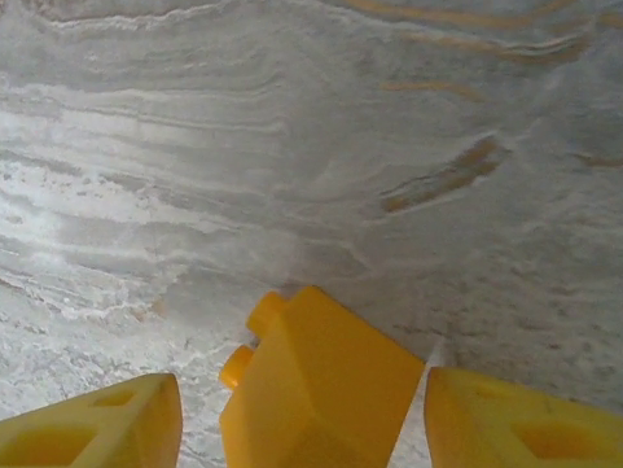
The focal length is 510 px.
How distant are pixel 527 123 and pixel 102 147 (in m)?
0.094

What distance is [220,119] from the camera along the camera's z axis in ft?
0.347

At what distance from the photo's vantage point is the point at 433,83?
87mm

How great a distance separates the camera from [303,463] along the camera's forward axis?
85mm

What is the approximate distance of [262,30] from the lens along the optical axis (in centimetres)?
9.7

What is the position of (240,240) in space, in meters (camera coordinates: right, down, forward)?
(-0.016, 0.001, 0.112)

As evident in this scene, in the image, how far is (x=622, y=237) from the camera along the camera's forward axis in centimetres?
8.3

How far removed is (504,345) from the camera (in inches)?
3.77

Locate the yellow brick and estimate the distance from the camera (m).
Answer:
(316, 411), 0.084 m

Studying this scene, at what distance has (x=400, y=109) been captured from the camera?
91 mm

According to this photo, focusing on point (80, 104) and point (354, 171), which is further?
point (80, 104)

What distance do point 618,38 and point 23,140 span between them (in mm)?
135

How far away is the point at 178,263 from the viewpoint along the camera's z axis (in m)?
0.121

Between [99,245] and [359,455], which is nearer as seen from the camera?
[359,455]

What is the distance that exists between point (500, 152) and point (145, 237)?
83 mm

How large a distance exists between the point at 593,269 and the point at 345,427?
49mm

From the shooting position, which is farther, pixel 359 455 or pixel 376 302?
pixel 376 302

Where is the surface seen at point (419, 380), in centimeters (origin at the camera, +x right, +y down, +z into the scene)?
(2.0, 2.7, 9.7)
